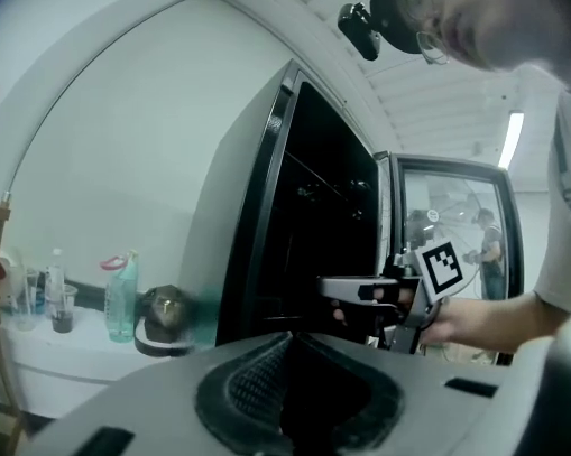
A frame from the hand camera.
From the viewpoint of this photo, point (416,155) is 38 centimeters away.
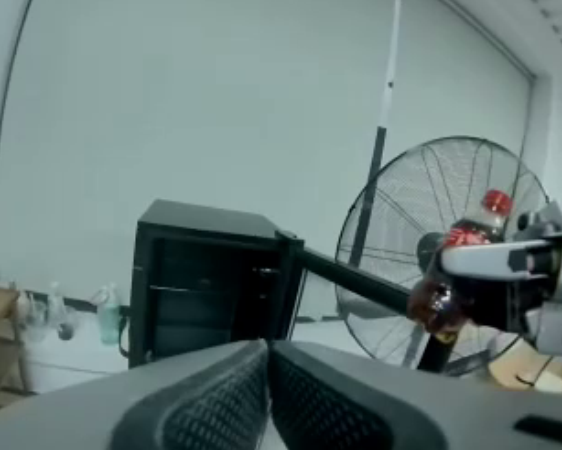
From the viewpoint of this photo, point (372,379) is 8 centimeters away.
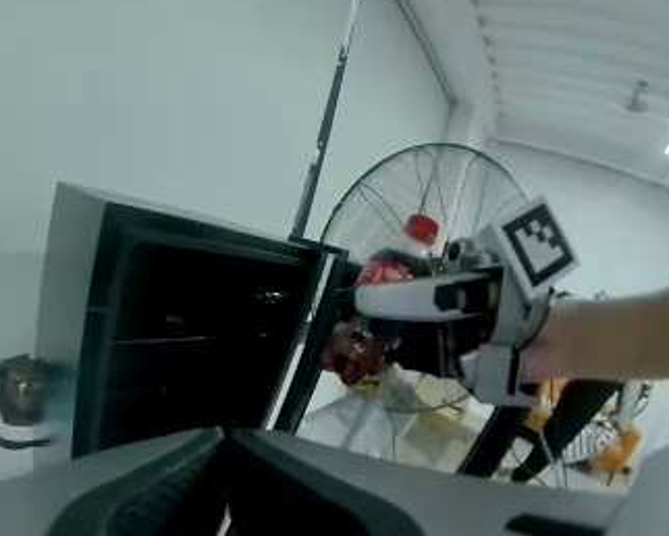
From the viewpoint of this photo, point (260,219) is 116 centimeters away.
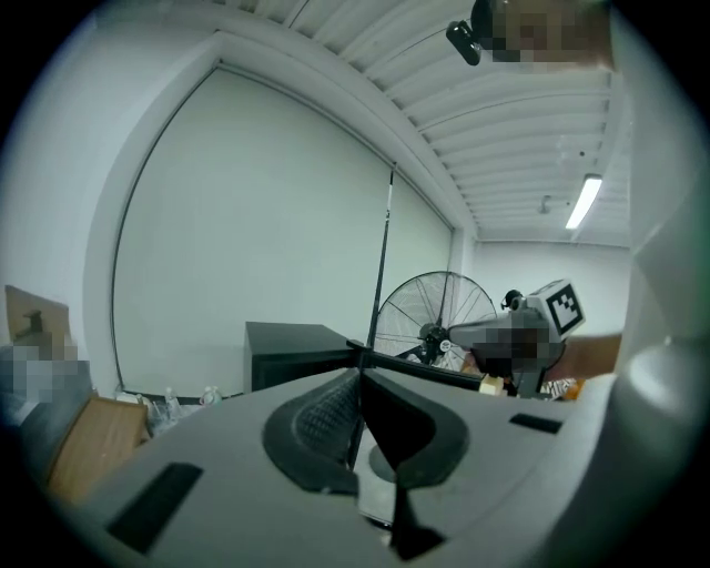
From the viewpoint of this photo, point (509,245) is 266 centimeters away.
